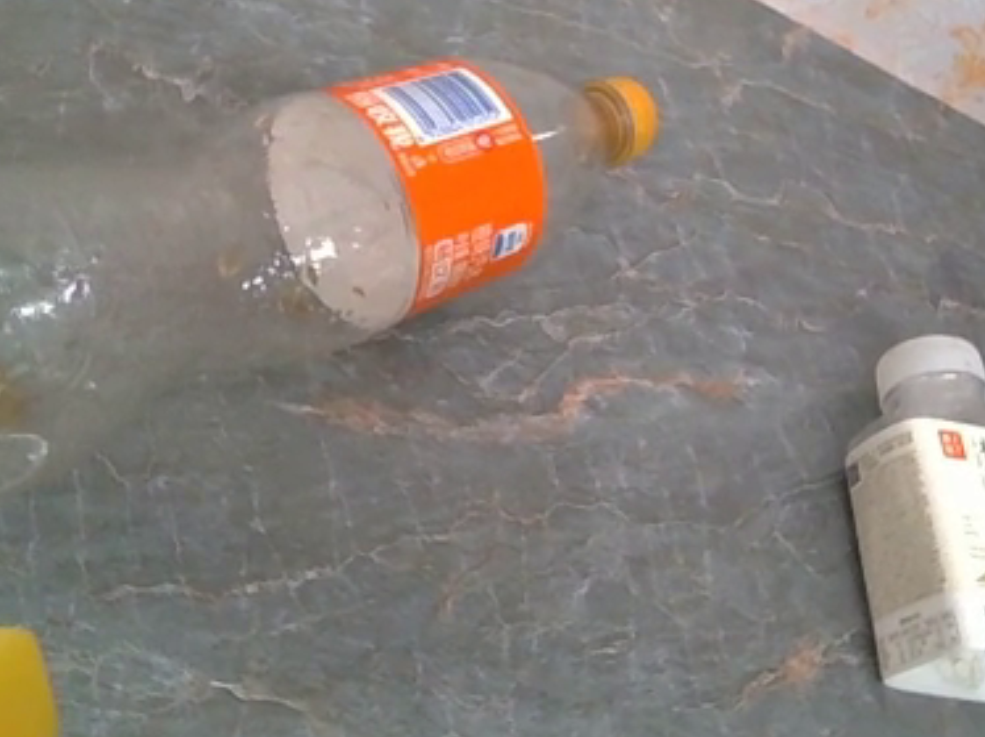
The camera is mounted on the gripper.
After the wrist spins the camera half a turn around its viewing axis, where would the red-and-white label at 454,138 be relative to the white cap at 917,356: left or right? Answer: right
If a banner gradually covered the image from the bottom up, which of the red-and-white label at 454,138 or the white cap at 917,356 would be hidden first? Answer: the white cap
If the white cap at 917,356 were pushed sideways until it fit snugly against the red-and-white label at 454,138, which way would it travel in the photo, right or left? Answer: left
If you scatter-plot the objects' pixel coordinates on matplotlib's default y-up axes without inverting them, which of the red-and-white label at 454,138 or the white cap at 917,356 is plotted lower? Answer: the red-and-white label
